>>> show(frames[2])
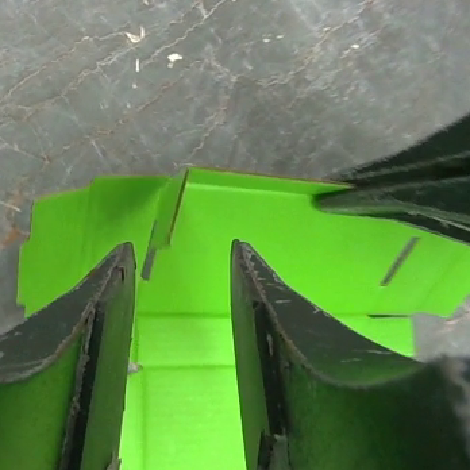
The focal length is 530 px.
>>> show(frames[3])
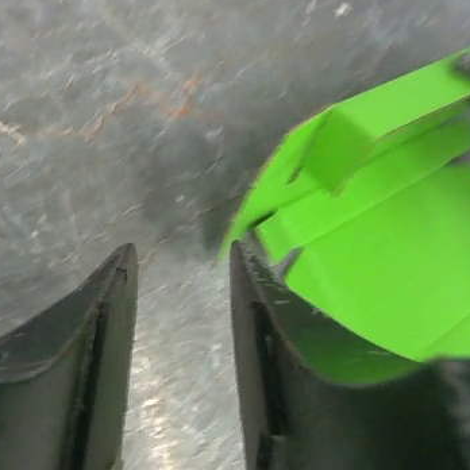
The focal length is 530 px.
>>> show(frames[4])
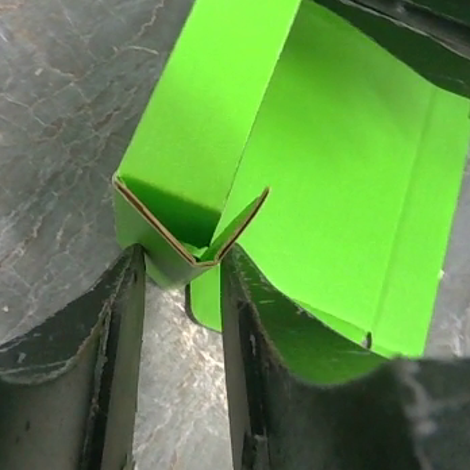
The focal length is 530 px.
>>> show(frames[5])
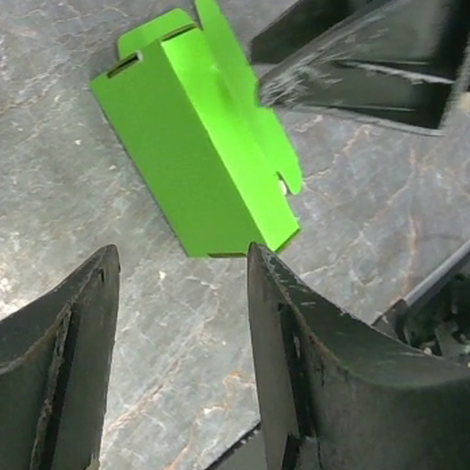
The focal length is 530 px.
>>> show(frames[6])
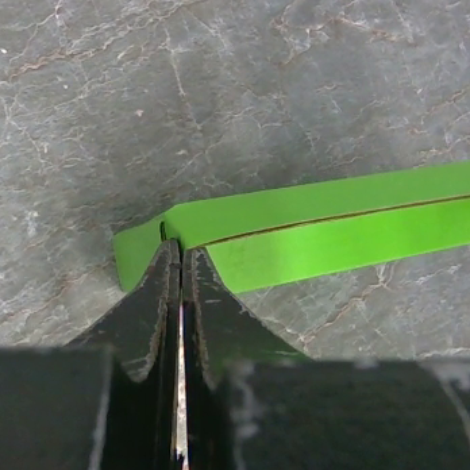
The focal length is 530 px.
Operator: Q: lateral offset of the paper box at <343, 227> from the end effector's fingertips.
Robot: 5.3 cm right
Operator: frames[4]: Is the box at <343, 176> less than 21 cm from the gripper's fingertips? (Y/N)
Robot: Y
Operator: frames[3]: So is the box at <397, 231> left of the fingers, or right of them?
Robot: right
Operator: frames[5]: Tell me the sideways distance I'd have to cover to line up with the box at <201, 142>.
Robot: 0.9 cm right
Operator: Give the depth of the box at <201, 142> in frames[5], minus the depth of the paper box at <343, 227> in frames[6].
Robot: 9.7 cm
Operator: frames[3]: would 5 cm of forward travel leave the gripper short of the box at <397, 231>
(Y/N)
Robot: Y
